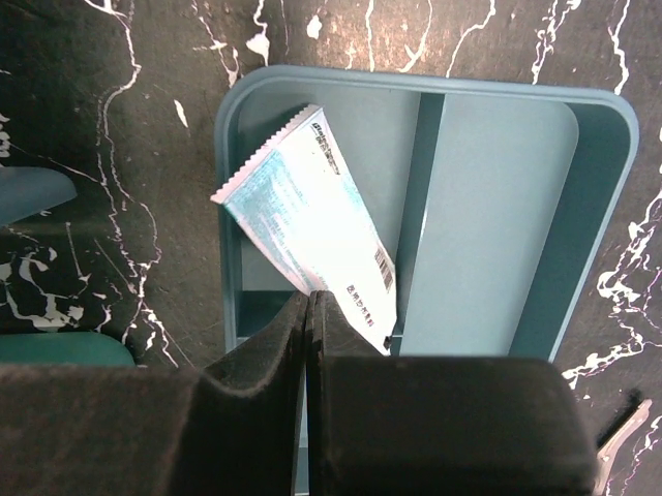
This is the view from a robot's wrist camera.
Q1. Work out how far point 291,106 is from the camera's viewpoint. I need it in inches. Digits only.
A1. 6.2

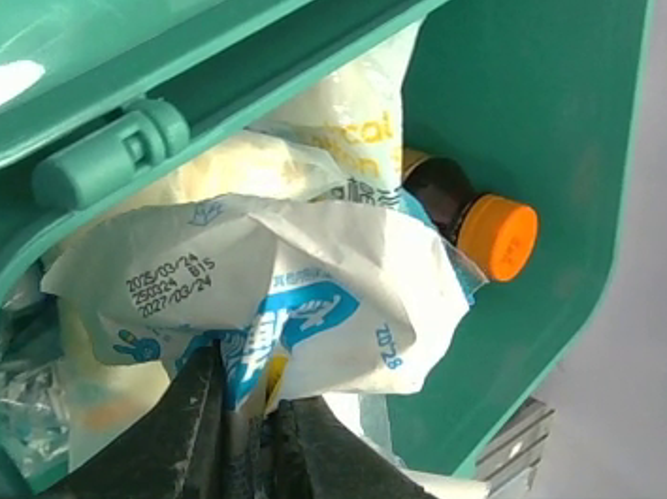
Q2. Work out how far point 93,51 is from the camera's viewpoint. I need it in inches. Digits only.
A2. 4.1

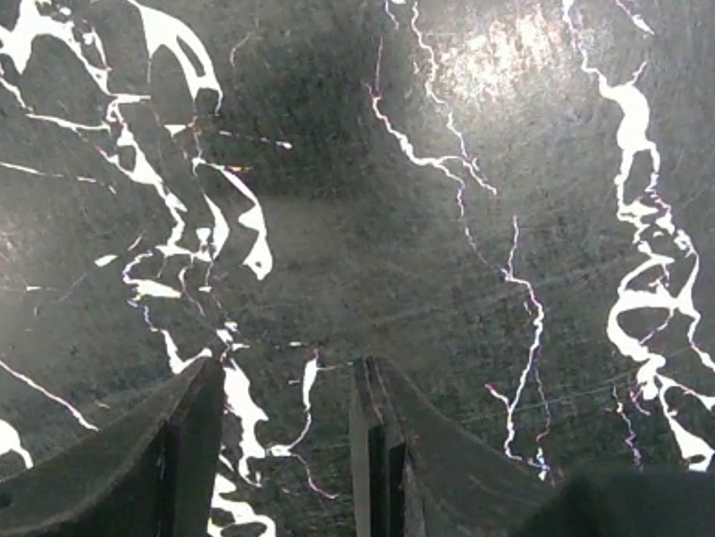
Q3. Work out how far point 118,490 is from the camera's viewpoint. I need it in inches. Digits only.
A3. 2.9

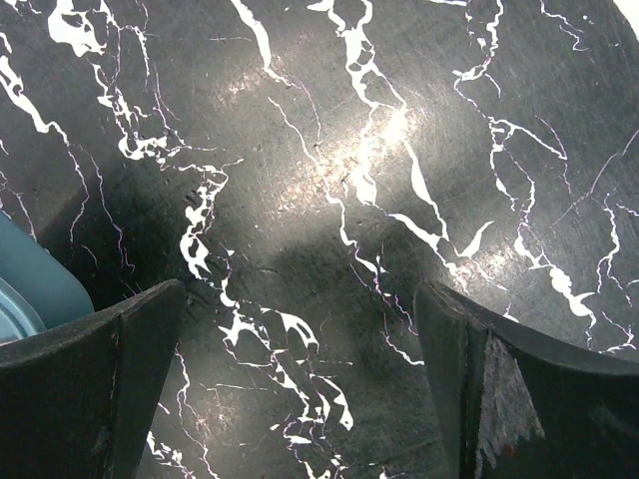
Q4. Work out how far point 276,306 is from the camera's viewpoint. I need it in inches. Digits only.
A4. 8.9

